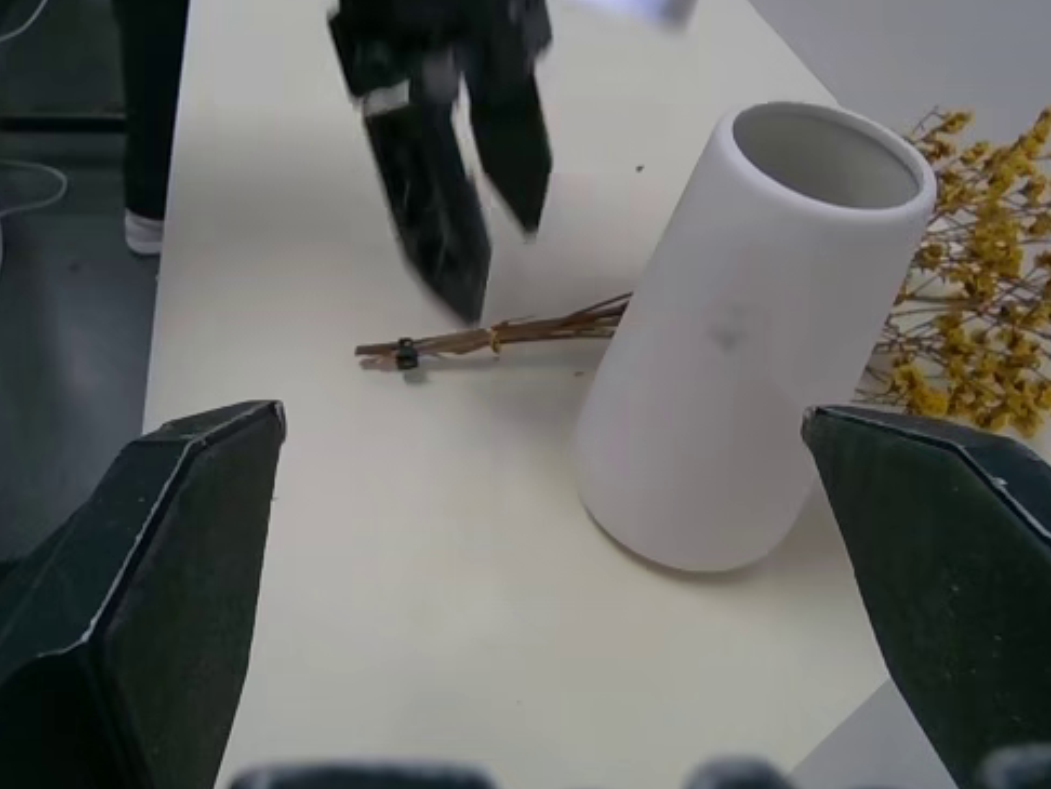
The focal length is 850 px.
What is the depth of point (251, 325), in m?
0.343
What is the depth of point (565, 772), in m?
0.239
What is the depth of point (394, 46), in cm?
24.2
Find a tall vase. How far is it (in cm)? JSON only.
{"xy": [777, 269], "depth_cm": 21.4}
